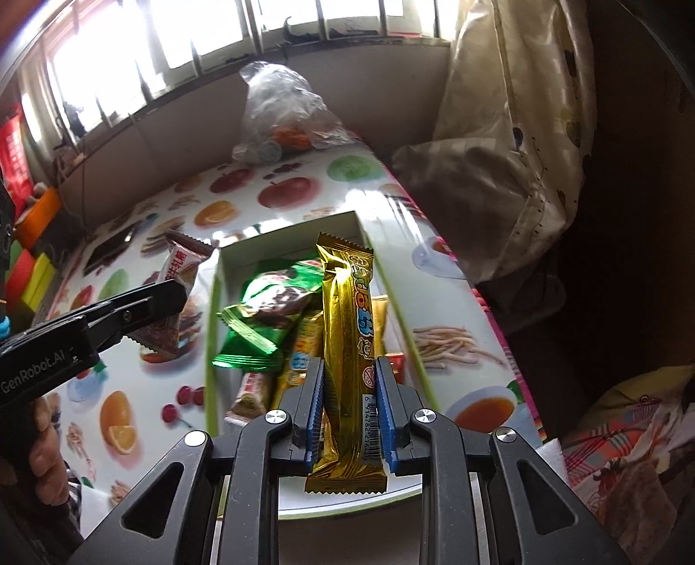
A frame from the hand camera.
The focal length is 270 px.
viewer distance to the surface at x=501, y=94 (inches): 15.2
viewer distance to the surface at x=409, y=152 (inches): 22.0
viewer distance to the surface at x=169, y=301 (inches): 4.5
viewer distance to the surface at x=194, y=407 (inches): 7.5
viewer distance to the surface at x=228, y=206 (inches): 14.7
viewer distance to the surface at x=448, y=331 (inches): 7.9
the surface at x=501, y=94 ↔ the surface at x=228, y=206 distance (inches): 23.9
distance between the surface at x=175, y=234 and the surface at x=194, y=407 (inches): 5.8
